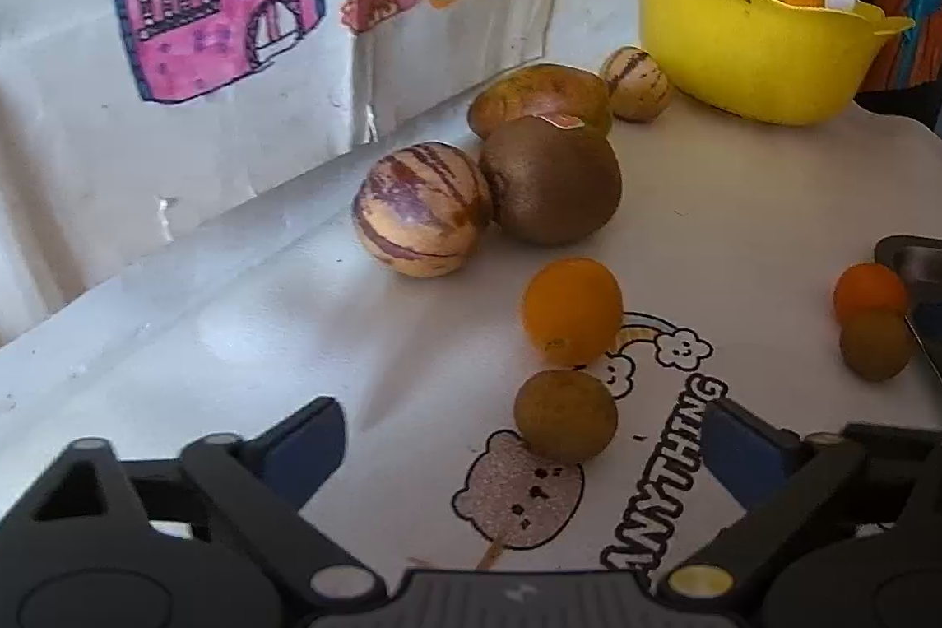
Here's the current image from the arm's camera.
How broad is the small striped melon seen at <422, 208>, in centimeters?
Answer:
4.5 cm.
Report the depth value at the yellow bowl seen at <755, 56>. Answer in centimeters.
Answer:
34.8 cm.
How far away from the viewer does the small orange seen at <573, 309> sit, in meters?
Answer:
0.191 m.
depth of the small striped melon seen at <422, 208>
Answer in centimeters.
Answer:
20.4 cm.
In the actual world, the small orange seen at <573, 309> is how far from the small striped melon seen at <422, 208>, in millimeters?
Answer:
61 mm.
